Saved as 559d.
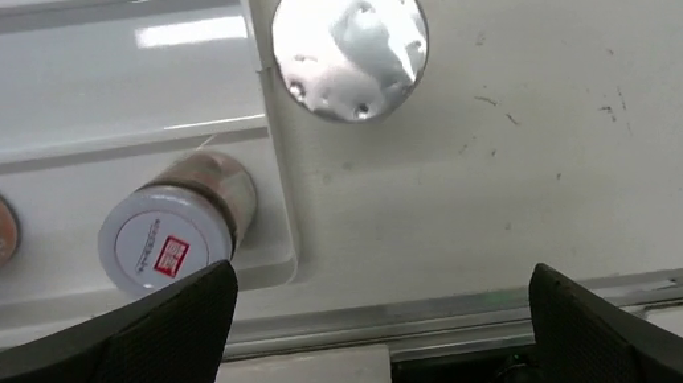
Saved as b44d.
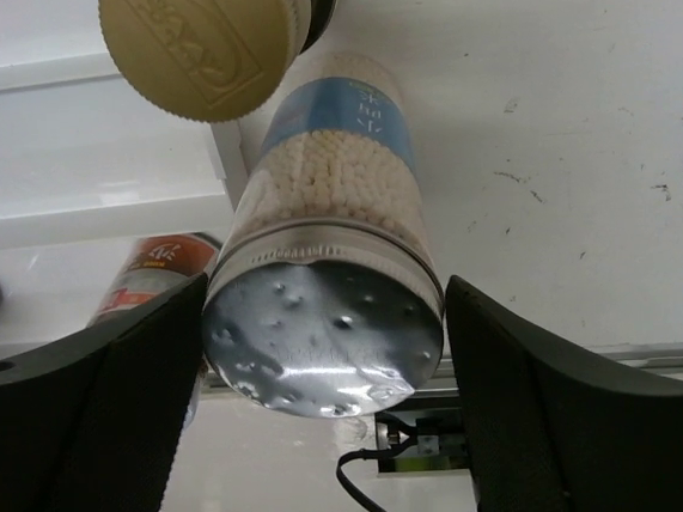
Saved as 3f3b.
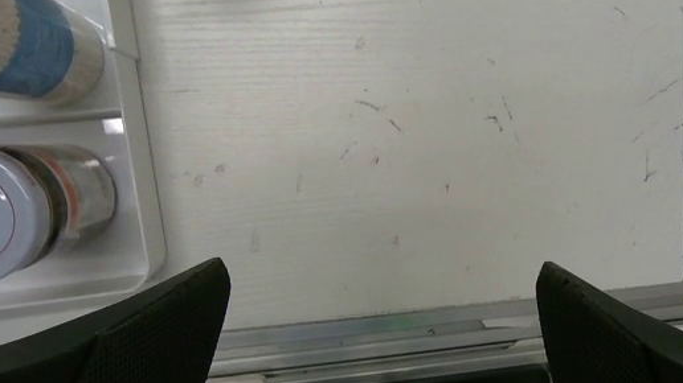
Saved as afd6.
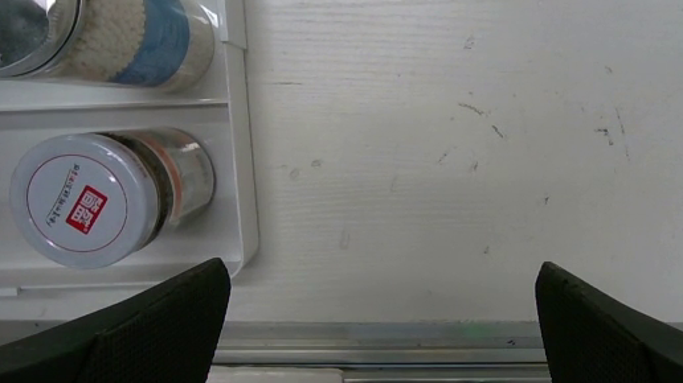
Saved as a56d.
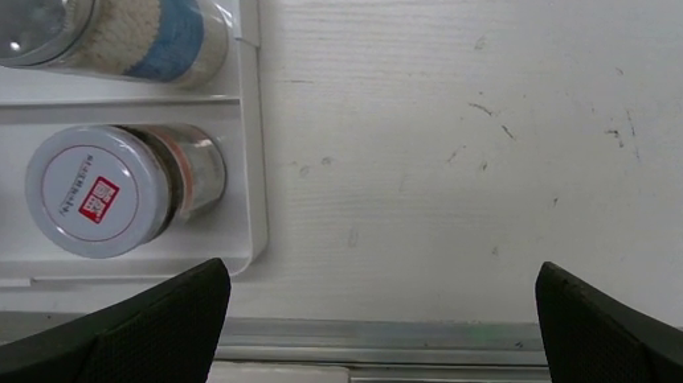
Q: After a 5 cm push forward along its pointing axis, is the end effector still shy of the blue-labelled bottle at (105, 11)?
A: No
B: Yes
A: B
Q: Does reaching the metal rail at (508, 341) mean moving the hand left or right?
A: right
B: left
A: A
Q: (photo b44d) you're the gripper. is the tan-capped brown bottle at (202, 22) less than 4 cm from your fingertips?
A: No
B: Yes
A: A
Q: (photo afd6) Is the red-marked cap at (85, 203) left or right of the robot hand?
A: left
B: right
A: A
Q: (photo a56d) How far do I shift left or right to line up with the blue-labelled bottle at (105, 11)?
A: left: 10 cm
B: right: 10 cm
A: A
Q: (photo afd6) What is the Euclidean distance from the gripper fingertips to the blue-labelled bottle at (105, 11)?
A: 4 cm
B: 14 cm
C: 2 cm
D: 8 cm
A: B
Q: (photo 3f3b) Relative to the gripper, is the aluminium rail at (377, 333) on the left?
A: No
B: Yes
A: B
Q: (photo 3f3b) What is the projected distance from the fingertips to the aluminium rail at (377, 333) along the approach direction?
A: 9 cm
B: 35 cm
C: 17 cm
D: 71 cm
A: A
